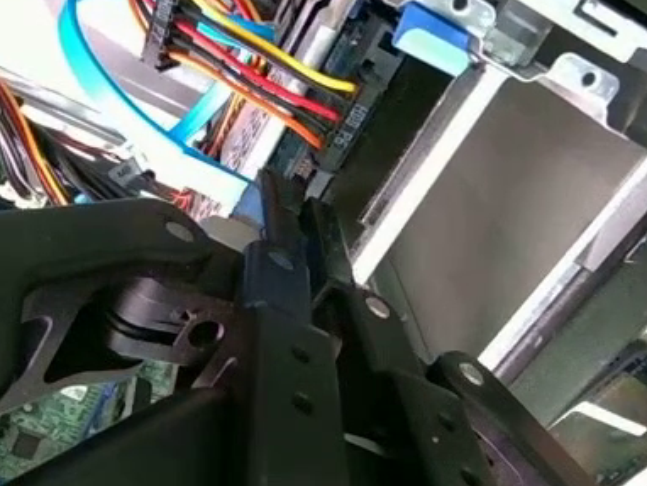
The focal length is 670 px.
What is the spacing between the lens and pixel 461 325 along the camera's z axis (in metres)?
0.243

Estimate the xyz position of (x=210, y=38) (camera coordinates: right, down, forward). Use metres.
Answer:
(-0.026, -0.047, 0.153)

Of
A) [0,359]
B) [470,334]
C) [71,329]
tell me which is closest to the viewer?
[0,359]

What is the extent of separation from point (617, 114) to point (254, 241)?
0.092 m

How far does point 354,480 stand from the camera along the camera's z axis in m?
0.087

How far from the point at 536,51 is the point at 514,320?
0.221 feet

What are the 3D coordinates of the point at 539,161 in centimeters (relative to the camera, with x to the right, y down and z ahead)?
(7.2, -2.7, 23.6)

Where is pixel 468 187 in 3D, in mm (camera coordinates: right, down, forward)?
(57, -22, 279)

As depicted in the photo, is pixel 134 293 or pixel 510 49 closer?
pixel 134 293

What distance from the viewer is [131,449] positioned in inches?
2.82

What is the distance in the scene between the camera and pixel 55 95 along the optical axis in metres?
0.300

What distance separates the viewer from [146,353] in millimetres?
107

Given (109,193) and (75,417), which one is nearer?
(109,193)

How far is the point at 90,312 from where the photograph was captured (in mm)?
103

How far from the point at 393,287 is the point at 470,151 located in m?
0.067

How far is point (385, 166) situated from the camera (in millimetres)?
173

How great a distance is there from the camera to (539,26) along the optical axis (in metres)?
0.157

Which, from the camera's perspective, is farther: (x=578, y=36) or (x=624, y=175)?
(x=624, y=175)

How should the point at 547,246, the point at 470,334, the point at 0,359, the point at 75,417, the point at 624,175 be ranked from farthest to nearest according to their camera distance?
1. the point at 75,417
2. the point at 470,334
3. the point at 547,246
4. the point at 624,175
5. the point at 0,359

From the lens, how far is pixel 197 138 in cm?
26.0

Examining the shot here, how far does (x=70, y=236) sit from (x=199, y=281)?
0.025 metres

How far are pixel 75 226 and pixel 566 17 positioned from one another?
0.353ft

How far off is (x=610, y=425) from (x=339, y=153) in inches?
13.48
